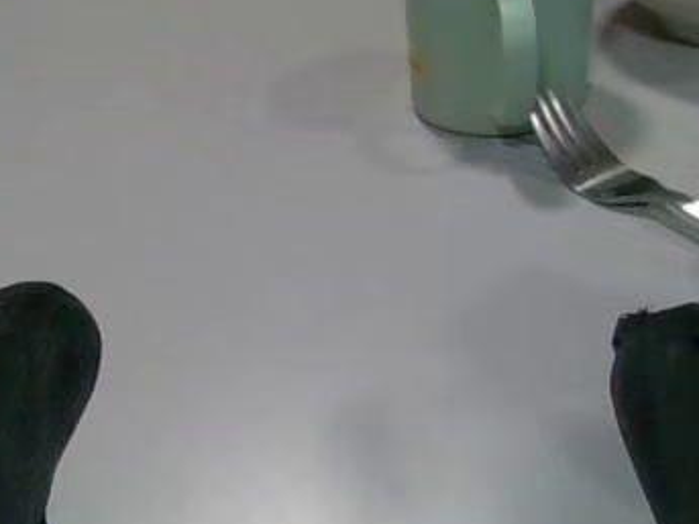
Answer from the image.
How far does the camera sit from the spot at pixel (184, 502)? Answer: 0.227m.
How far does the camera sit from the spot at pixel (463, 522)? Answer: 0.216m.
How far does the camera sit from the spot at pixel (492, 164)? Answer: 0.343m.
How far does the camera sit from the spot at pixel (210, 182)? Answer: 0.356m.
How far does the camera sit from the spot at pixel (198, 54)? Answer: 0.462m.
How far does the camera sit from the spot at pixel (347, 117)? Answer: 0.388m.
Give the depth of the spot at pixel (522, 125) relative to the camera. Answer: 0.347m.
